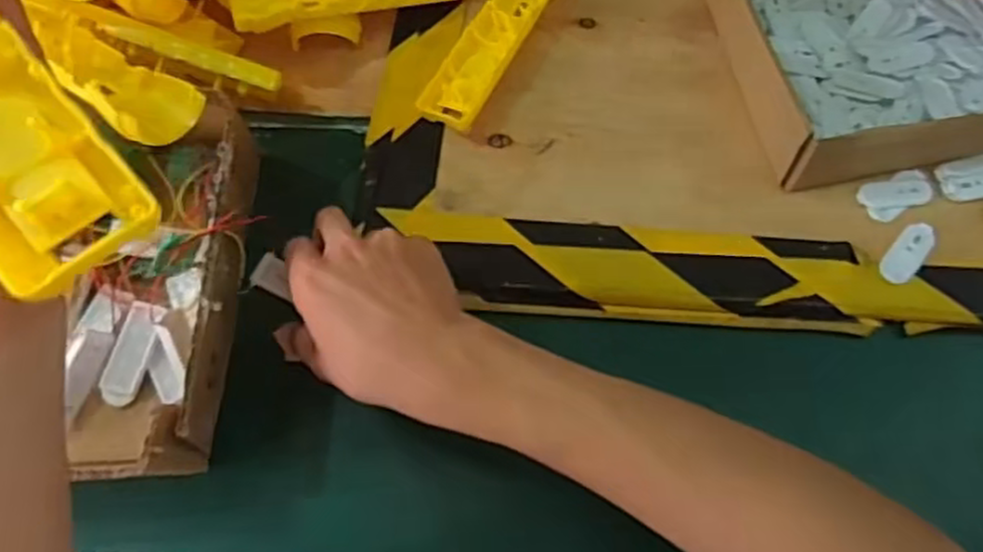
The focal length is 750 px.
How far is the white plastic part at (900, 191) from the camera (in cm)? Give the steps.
Edge pixels: (858, 202), (931, 185)
Actual span ~ 5.0 cm
Apparent span = sqrt((931 - 858)**2 + (202 - 185)**2) = 75 px
Distance from the camera = focal length * actual span / apparent span = 750 * 5.0 / 75 = 50.0 cm
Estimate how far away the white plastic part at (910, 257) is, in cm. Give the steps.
Edge pixels: (930, 225), (885, 281)
Actual span ~ 4.5 cm
Apparent span = sqrt((930 - 885)**2 + (281 - 225)**2) = 72 px
Distance from the camera = focal length * actual span / apparent span = 750 * 4.5 / 72 = 46.9 cm
